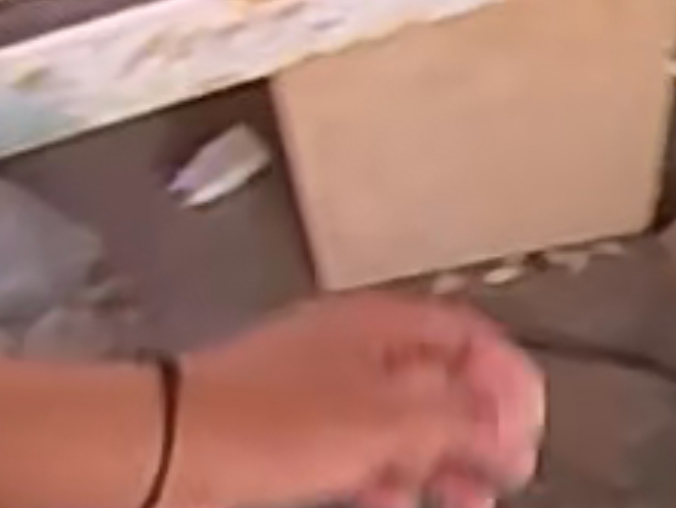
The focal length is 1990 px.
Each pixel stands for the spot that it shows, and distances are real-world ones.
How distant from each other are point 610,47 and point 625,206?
8.72 inches

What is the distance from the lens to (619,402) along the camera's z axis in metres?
1.479

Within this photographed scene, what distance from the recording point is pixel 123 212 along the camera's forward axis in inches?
64.55

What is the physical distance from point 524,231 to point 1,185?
443mm

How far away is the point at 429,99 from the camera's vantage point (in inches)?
52.56

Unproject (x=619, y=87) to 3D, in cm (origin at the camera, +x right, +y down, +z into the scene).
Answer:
(18.7, -11.1, 132.6)

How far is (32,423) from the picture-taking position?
1.870ft

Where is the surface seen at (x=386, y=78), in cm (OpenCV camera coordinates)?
(3.2, -11.5, 131.9)

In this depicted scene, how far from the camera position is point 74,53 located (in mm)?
953

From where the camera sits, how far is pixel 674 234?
157.9 centimetres

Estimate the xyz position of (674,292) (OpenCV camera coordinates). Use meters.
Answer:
(0.264, 0.030, 1.557)

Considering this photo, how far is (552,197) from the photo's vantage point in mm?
1448

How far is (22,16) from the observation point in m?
0.936

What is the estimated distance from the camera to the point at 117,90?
1010 mm
